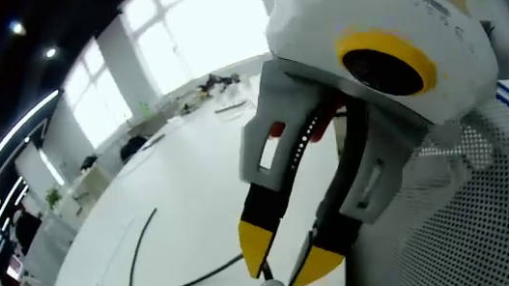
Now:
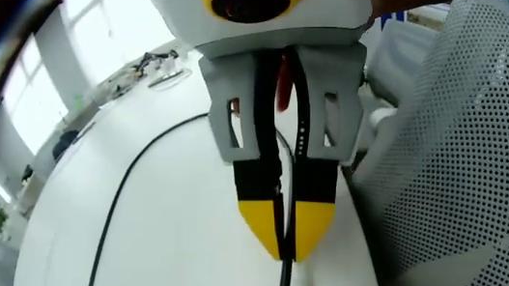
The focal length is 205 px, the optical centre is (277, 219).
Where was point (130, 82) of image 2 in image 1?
[197, 102]
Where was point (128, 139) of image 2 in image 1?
[199, 161]
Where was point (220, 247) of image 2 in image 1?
hidden
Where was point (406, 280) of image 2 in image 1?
[361, 282]
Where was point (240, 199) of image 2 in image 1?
moved
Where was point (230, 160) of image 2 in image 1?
moved
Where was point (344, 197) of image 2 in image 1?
hidden
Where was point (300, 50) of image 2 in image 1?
moved
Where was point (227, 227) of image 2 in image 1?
hidden
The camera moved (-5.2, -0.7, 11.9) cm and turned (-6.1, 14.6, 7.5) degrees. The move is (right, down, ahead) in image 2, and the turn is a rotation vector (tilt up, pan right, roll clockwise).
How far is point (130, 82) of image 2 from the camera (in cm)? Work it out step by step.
Same point in image 1: (197, 102)
Lens distortion: too large to triangulate
Depth: about 77.8 cm
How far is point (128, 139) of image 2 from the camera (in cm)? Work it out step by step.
Same point in image 1: (199, 161)
Lens distortion: too large to triangulate
Depth: about 35.2 cm
